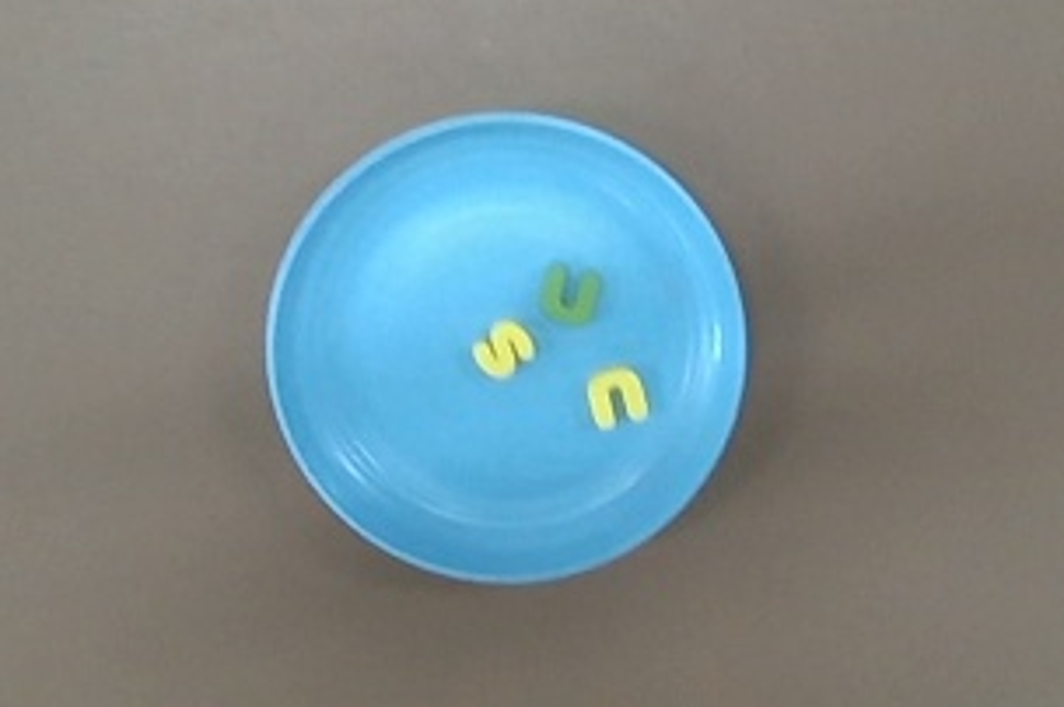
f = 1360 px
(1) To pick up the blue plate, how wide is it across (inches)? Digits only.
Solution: 8
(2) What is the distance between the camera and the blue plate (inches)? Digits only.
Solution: 23
